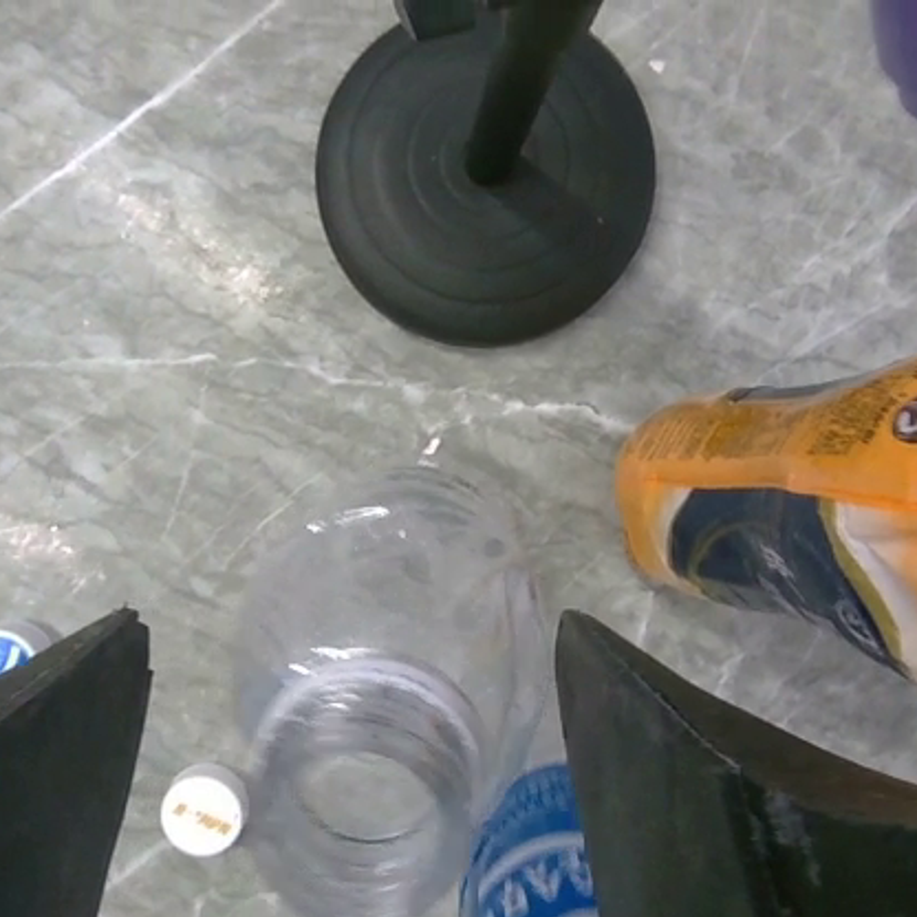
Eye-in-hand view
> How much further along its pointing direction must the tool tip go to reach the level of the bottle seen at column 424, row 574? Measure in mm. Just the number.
98
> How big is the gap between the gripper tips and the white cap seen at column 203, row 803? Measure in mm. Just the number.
183
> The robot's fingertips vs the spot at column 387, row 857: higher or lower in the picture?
higher
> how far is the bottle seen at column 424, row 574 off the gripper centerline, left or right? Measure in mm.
right: 20
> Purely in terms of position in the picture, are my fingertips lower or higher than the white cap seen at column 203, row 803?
higher
